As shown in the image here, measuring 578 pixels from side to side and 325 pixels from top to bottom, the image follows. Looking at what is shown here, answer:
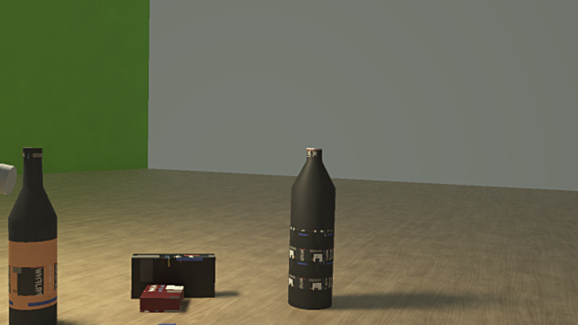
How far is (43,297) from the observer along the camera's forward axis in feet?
2.671

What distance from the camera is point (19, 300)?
80.0cm

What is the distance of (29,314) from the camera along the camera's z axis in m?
0.803

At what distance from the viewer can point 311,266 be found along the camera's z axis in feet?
3.252

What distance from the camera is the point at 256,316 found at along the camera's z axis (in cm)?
94.1

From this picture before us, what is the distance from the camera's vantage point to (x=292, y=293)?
3.314 feet

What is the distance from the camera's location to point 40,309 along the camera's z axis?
0.812m

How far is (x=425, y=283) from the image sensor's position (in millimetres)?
1234

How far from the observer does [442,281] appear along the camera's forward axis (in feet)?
4.126
